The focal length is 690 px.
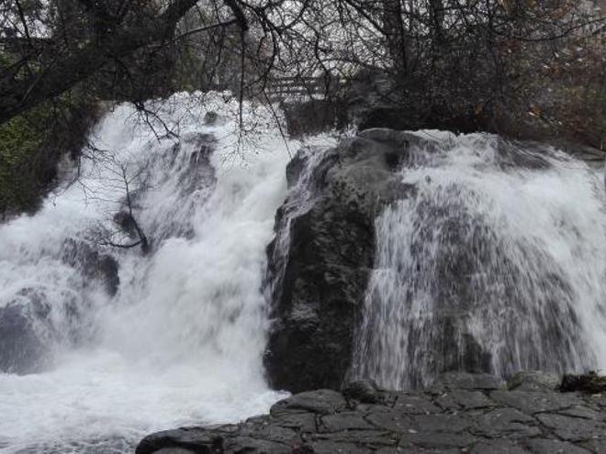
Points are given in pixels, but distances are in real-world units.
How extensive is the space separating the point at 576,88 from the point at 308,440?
37.2ft

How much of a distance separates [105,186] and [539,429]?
1186 cm

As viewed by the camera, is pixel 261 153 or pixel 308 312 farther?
pixel 261 153

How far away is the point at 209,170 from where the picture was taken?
563 inches

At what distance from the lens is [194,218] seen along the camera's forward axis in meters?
13.0

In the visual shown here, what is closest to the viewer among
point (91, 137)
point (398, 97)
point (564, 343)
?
point (564, 343)

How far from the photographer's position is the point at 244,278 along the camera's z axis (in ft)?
33.8

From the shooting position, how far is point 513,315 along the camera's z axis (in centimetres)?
836

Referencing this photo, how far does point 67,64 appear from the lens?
149 inches

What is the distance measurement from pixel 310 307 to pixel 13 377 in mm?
4556

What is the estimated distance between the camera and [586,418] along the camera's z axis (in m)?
5.15

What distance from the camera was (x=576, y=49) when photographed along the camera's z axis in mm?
13028

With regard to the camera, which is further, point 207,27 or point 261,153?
point 261,153

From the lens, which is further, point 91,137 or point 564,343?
point 91,137

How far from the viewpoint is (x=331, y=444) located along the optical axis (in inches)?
195

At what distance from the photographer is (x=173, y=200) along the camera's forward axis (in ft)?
45.7

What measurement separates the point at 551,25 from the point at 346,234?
4535 millimetres

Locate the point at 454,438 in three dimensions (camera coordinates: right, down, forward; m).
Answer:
(1.09, 1.53, 4.94)

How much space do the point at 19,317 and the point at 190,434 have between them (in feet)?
24.3

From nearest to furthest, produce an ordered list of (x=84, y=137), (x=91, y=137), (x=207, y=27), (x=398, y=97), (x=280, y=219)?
(x=207, y=27)
(x=84, y=137)
(x=280, y=219)
(x=398, y=97)
(x=91, y=137)

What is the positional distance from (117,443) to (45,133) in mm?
3257

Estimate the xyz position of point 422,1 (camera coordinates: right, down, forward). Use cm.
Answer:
(88, -166, 503)

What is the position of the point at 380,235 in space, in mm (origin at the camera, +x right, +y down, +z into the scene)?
(1075, 115, 9501)
